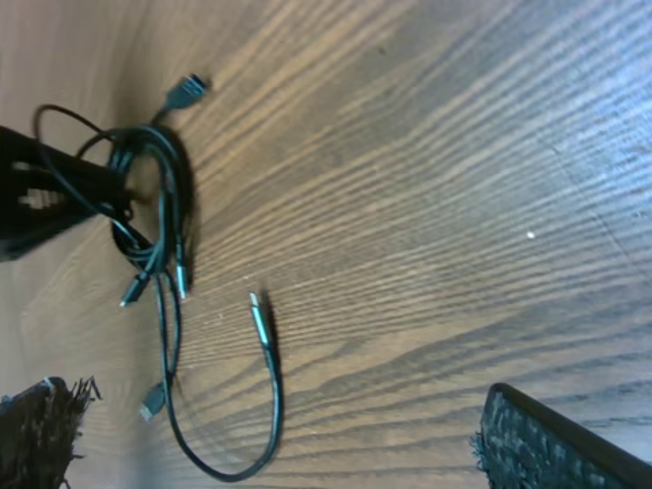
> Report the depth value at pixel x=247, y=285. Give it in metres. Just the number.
0.254
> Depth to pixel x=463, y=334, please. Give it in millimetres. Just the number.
164
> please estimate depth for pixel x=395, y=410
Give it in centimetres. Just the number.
19.0
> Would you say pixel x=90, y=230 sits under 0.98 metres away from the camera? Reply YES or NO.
YES.
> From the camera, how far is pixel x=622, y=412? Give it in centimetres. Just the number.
13.3
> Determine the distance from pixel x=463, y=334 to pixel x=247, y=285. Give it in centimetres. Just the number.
13.1
